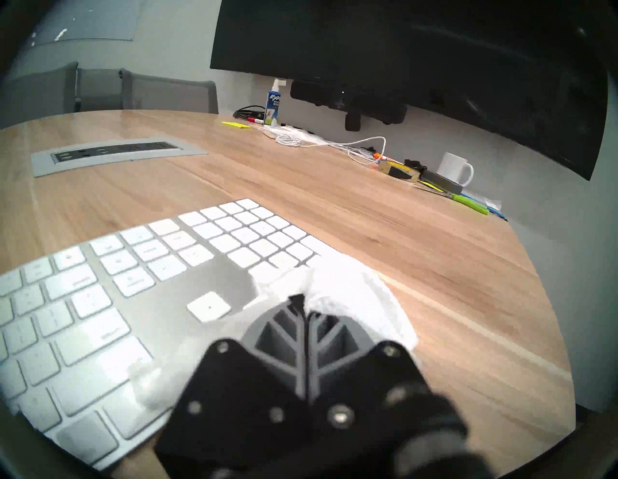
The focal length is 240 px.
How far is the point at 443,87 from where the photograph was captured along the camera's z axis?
2.121 feet

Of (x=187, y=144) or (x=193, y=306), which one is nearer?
(x=193, y=306)

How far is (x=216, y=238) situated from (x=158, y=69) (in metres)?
2.252

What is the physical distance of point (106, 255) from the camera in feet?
0.383

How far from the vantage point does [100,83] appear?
1.546m

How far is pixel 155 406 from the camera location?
0.226 ft

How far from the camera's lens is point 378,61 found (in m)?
0.716

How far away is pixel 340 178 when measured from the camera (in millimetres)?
435

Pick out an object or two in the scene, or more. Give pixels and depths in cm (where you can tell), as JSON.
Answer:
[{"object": "white mug", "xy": [454, 167], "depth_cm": 69.7}, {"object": "keyboard", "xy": [100, 300], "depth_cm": 9.3}, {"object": "disinfecting wipe", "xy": [354, 293]}]

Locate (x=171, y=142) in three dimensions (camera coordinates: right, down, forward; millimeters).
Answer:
(-241, -170, 390)

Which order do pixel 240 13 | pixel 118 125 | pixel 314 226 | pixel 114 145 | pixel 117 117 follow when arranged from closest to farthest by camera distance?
pixel 314 226, pixel 114 145, pixel 118 125, pixel 117 117, pixel 240 13

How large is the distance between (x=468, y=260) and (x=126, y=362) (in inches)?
12.13

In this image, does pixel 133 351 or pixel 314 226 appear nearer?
pixel 133 351

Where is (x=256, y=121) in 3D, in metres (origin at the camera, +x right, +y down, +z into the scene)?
(-0.228, -0.520, 1.015)

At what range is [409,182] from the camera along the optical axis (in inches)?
23.05

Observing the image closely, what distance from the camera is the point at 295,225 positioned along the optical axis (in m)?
0.213

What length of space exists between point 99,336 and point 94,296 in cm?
2.3

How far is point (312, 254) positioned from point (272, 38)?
1127 mm
